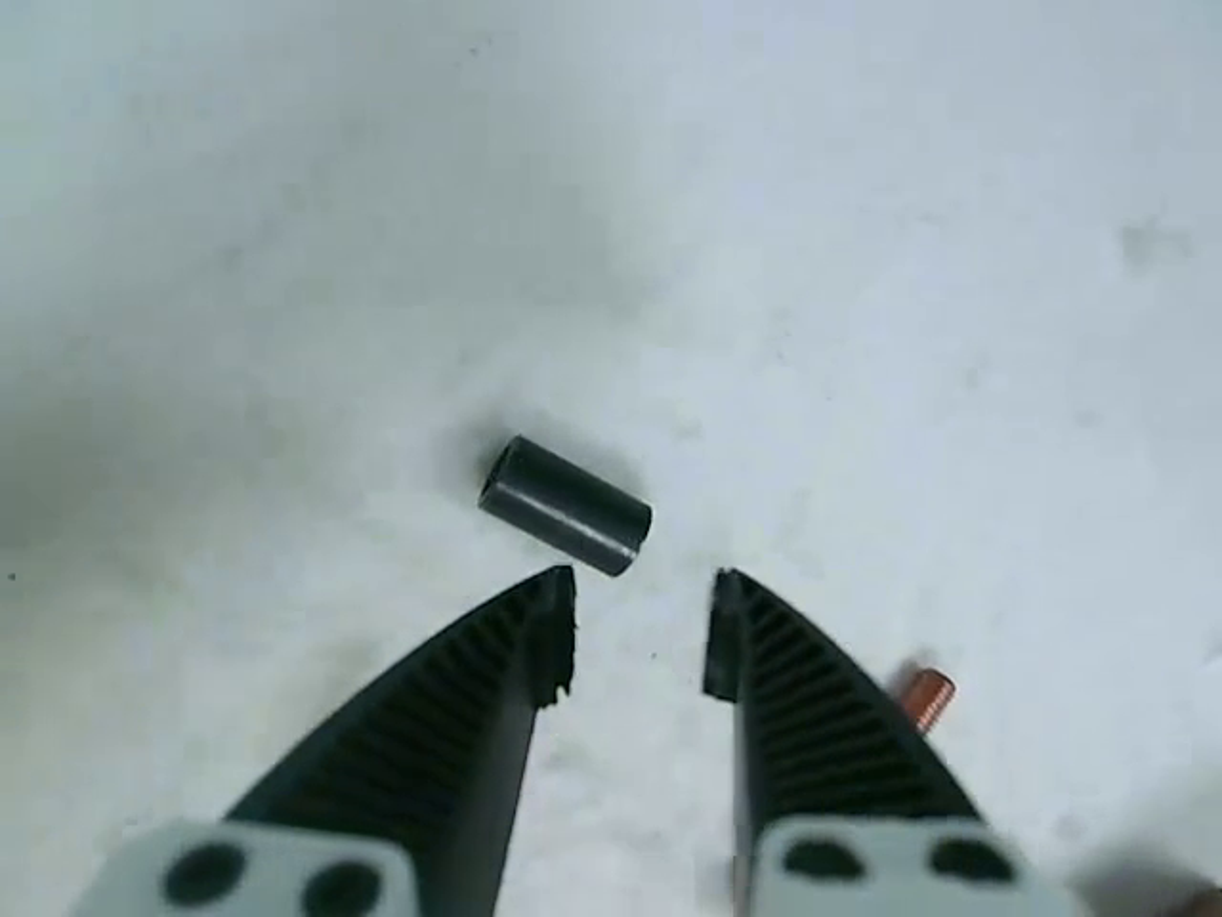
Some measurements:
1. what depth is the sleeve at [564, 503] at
About 17.5cm from the camera.
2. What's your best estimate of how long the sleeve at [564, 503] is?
3.5cm or so.
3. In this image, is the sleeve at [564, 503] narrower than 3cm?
Yes
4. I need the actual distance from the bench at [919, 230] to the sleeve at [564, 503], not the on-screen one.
Somewhere around 11.6cm.
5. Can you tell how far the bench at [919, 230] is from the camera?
About 21.7cm from the camera.
